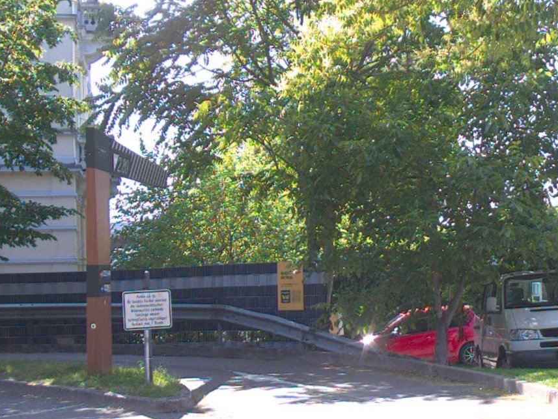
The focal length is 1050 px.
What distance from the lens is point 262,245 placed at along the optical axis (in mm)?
26637

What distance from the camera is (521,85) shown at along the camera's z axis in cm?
1694

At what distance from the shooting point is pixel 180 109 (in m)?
20.6

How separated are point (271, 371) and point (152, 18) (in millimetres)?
6368

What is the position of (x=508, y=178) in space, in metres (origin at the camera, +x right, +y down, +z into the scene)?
(3.71, -0.48, 16.78)

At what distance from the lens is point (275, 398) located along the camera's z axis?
13323 mm

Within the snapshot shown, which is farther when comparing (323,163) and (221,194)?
(221,194)

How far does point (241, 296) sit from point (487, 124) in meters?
6.03

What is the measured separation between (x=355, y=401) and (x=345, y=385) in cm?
158

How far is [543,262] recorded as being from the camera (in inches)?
649

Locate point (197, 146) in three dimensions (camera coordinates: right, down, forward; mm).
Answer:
(-1750, -1284, 22942)

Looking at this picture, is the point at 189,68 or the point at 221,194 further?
the point at 221,194

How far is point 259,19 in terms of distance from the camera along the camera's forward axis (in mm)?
22790

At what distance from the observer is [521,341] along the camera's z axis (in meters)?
15.9

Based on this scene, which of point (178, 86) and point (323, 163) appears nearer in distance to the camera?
point (323, 163)

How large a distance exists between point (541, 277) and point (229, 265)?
9.45 metres

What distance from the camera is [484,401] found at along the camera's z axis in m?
12.0

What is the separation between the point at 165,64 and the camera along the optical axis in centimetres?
1916

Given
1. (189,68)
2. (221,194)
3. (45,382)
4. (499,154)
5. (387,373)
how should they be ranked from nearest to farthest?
(45,382) → (387,373) → (499,154) → (189,68) → (221,194)

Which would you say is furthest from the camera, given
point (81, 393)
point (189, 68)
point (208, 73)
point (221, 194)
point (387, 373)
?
point (221, 194)

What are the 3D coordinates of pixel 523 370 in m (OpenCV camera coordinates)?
(3.32, 2.08, 14.04)

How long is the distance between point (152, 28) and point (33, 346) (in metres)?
6.44

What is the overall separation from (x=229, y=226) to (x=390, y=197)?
8.57m
